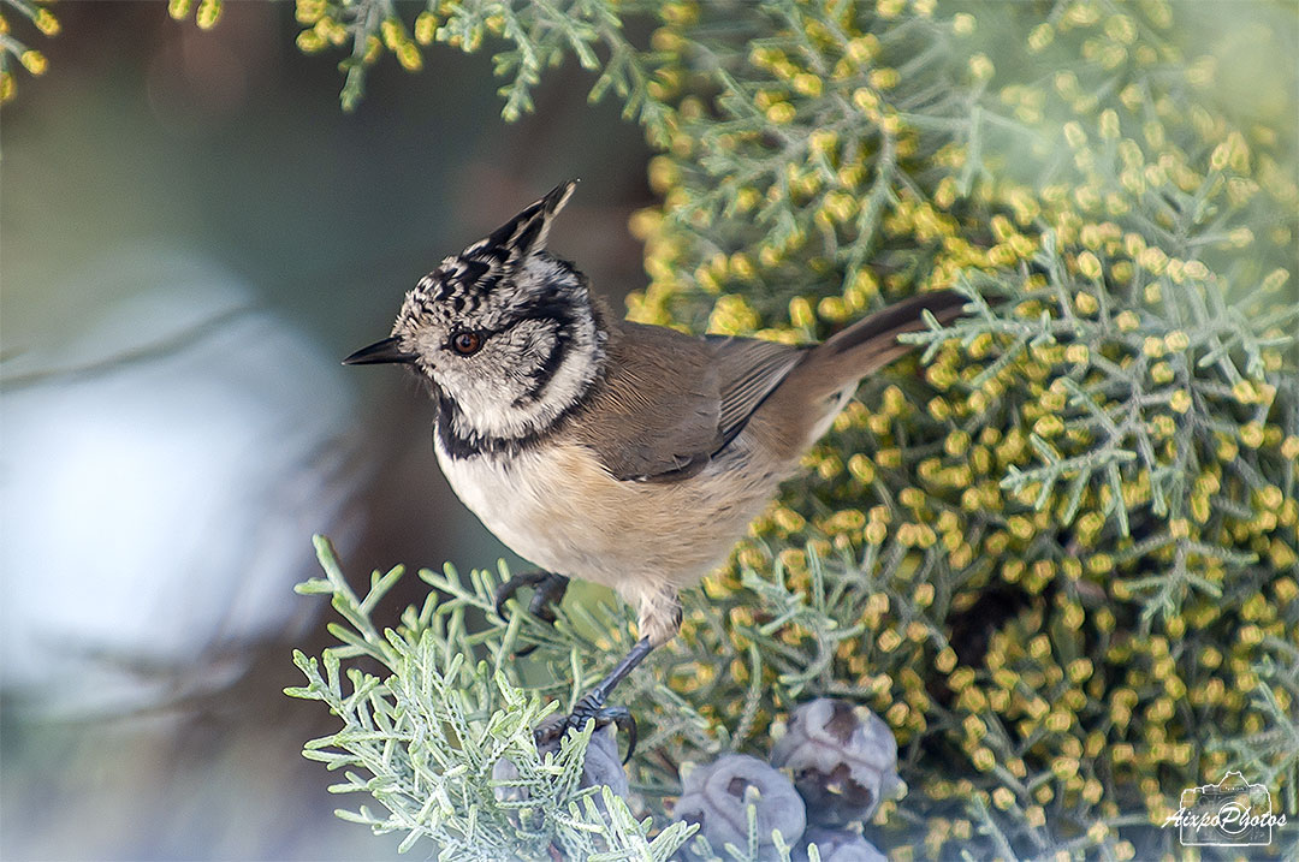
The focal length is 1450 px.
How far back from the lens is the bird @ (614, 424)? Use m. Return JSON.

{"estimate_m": 0.245}

